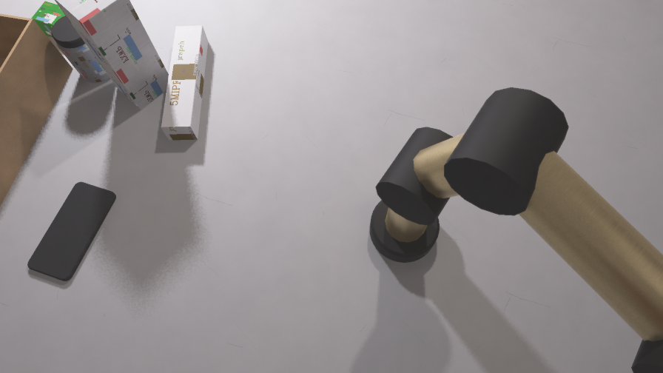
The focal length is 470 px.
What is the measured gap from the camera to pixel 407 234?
0.625 m

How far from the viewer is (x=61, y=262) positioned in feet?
2.227

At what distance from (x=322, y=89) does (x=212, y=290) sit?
14.69 inches

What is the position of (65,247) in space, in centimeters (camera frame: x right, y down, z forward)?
(-38.7, 8.9, 68.8)

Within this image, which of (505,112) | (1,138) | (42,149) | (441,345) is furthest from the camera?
(42,149)

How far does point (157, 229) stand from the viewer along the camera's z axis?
2.315 ft

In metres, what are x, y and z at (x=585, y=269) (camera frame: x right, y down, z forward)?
(0.202, 0.065, 0.375)

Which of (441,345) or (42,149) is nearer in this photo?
(441,345)

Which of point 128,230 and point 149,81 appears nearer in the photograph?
point 128,230

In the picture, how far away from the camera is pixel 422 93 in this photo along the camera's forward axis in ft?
2.620

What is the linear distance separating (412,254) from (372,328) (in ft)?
0.375

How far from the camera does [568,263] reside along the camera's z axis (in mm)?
390

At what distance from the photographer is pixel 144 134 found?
2.539 ft

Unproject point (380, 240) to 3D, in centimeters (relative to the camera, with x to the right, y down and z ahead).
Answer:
(6.8, 7.5, 65.8)

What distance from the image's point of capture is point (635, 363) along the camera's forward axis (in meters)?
0.371

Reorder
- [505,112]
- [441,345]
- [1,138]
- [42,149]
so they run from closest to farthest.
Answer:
[505,112]
[441,345]
[1,138]
[42,149]

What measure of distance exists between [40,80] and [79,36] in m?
0.105

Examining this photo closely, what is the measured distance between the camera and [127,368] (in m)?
0.626

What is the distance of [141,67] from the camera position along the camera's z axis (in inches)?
28.91

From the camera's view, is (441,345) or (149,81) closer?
(441,345)

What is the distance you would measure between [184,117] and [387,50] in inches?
14.48

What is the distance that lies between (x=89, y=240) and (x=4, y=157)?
188 millimetres

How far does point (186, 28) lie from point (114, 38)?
0.172 metres
